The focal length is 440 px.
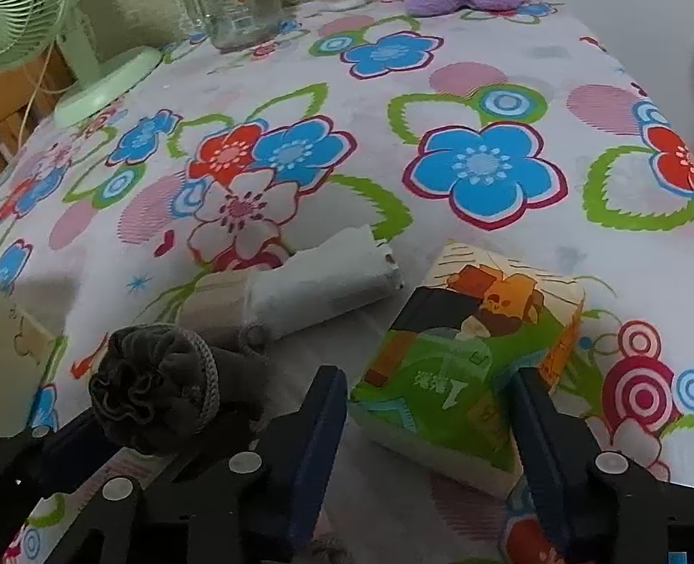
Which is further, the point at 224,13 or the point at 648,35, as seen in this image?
the point at 648,35

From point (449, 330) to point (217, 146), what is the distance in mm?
230

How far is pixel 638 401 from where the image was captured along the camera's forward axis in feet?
0.396

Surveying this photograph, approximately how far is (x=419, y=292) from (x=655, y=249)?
0.359ft

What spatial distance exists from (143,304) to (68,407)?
0.223 ft

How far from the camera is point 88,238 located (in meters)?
0.266

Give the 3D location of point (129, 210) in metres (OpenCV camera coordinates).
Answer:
(-0.150, -0.046, 0.270)

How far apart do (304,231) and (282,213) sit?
2.1 cm

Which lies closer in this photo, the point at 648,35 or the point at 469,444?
the point at 469,444

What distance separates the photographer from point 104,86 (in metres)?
0.444

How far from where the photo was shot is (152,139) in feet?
1.088

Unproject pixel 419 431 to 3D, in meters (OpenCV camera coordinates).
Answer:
(0.019, 0.041, 0.114)

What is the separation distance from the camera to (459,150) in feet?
0.727

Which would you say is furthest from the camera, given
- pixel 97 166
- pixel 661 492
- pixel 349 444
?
pixel 97 166

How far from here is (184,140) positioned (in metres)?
0.310

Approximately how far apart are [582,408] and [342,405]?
0.080m

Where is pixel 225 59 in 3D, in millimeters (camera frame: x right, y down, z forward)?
(-138, -231, 413)

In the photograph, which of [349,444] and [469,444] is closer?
[469,444]

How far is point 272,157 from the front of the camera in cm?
26.0

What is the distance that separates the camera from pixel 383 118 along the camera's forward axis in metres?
0.258

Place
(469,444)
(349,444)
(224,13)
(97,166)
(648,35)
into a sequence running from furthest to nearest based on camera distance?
(648,35), (224,13), (97,166), (349,444), (469,444)

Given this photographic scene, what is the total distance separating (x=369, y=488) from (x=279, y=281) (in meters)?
0.084

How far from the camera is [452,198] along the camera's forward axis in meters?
0.200
